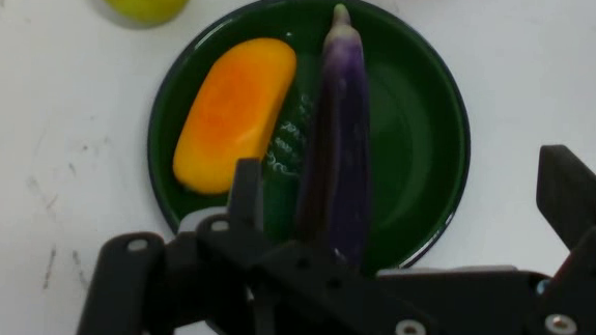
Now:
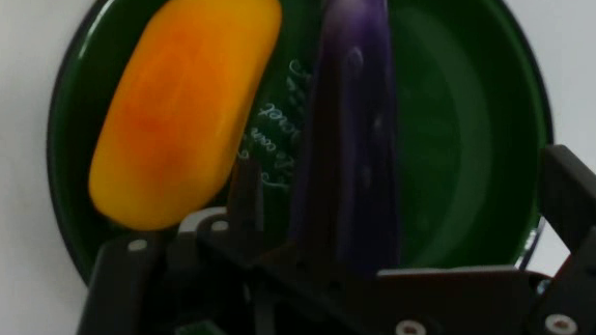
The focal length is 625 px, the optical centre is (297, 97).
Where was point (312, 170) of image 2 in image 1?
[314, 154]
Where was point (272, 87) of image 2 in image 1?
[289, 111]
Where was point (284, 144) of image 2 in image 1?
[297, 148]
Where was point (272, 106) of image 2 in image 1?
[289, 123]
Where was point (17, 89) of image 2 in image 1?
[124, 111]
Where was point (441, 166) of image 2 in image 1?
[401, 160]
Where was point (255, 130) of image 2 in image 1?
[278, 138]
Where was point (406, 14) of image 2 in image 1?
[378, 64]
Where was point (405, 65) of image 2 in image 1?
[377, 97]
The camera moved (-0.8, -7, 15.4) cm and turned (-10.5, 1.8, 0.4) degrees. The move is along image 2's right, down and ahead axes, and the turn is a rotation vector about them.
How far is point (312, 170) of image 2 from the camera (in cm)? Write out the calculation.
In image 1: (314, 154)
Lens distortion: small
Corrected for the turn = (314, 154) rotated by (10.5, -1.8, -0.4) degrees = (294, 39)
Shift in y = 39 - 170 = -131 px
Pixels from centre = 39 - 97 = -58 px
Depth = (focal length · move down - pixels from centre · move ahead) / shift = (625 · (-7) - (-58) · 15.4) / (-131) = (-4375 - (-893.2)) / (-131) = -3481.8 / (-131) = 26.6 cm
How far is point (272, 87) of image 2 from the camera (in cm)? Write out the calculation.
In image 1: (289, 111)
Lens distortion: small
Corrected for the turn = (289, 111) rotated by (10.5, -1.8, -0.4) degrees = (269, -4)
Shift in y = -4 - 87 = -91 px
Pixels from centre = -4 - 97 = -101 px
Depth = (focal length · move down - pixels from centre · move ahead) / shift = (625 · (-7) - (-101) · 15.4) / (-91) = (-4375 - (-1555.4)) / (-91) = -2819.6 / (-91) = 31.0 cm
